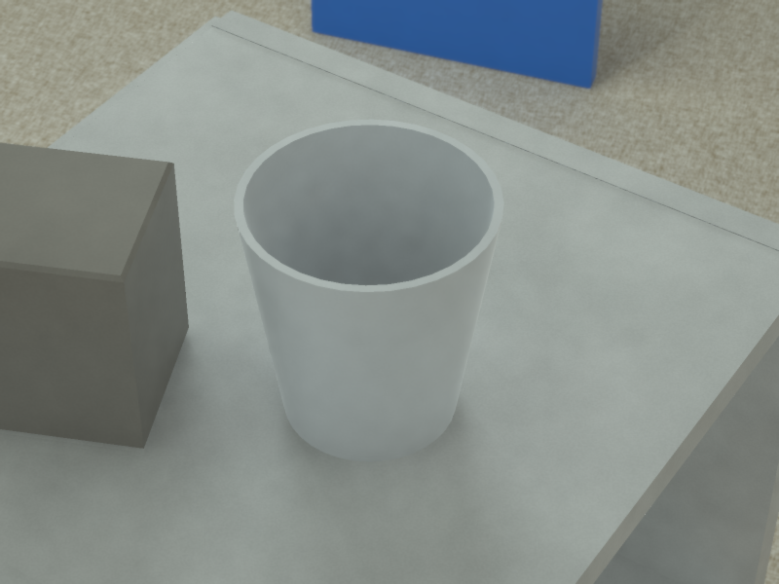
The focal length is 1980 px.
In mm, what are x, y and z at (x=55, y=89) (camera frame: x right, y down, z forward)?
(-497, -302, 2944)

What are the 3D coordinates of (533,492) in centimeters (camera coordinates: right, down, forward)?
(4.7, 6.6, 65.5)

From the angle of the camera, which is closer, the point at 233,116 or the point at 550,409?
the point at 550,409

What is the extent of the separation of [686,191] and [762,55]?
2.31 metres

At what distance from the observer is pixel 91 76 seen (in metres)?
2.97

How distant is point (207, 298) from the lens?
2.378 feet

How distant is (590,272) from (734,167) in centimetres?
212.0

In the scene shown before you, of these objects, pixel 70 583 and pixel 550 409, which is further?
pixel 550 409

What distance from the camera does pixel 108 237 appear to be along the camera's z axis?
63.0 centimetres

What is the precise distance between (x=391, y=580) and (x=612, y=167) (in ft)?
0.74

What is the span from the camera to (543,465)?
66.4 cm

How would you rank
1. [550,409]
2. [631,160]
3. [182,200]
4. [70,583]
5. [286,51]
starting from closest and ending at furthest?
1. [70,583]
2. [550,409]
3. [182,200]
4. [286,51]
5. [631,160]

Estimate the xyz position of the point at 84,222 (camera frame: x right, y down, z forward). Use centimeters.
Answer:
(-9.8, -2.2, 63.6)

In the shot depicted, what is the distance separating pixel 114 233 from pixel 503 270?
0.17 m

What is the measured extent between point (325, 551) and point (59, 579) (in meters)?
0.09

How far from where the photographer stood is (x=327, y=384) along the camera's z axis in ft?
2.09

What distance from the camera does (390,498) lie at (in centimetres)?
65.2

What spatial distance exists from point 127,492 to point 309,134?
13.2 centimetres

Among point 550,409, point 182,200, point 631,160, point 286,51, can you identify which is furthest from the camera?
point 631,160

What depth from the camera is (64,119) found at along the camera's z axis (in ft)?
9.48

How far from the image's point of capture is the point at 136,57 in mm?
3003

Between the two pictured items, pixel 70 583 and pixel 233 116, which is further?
pixel 233 116

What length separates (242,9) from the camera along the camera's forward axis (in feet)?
10.17
